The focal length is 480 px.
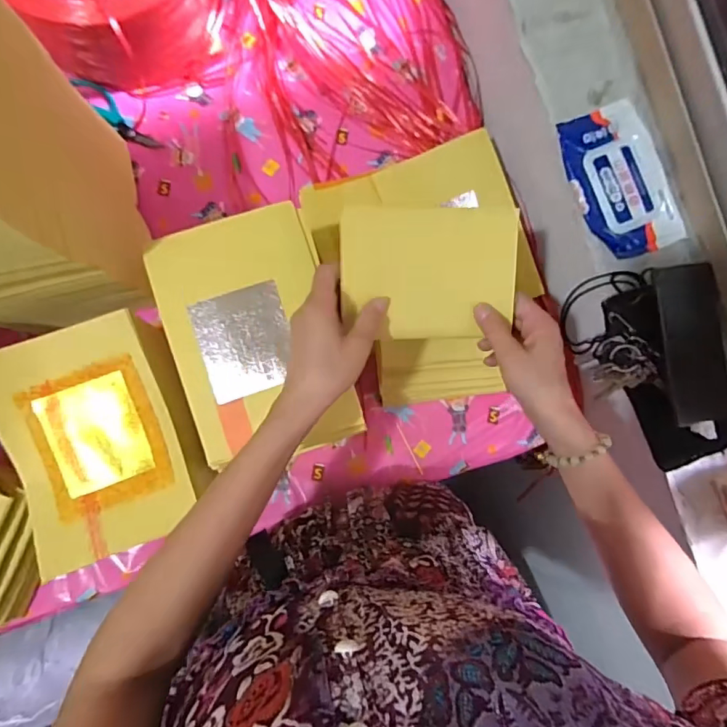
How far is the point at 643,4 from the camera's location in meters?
0.519

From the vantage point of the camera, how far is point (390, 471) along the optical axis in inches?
25.16

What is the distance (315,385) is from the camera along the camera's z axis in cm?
38.2

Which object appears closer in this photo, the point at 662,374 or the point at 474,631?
the point at 474,631

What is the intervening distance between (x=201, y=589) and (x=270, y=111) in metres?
0.603

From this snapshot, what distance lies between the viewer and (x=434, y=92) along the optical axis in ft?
2.262

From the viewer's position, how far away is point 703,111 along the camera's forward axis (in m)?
0.485

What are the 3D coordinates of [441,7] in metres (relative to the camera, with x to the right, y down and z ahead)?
(0.111, -0.506, 0.699)

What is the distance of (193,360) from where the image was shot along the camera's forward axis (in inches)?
19.02

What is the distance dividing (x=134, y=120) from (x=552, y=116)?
1.735 ft

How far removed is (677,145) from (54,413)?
711 millimetres

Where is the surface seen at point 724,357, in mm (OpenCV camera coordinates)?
(399, -7, 521)

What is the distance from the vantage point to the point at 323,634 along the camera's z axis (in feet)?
0.880

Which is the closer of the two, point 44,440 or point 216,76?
point 44,440

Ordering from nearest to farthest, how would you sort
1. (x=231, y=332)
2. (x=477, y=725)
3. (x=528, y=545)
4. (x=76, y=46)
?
(x=477, y=725) → (x=231, y=332) → (x=76, y=46) → (x=528, y=545)

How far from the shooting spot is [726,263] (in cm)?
49.4

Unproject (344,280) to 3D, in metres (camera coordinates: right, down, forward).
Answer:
(-0.023, -0.104, 0.617)

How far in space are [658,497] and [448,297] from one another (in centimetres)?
33.6

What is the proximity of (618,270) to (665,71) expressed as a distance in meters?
0.211

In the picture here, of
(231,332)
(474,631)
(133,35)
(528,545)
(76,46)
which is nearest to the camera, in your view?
(474,631)

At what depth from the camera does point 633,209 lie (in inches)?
21.14

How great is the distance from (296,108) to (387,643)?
663mm

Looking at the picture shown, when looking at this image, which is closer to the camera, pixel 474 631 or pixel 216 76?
pixel 474 631
